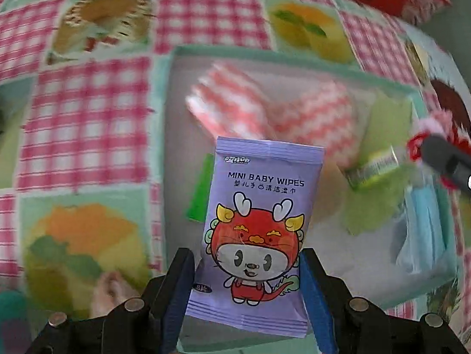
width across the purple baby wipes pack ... 44 mm
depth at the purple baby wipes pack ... 115 mm
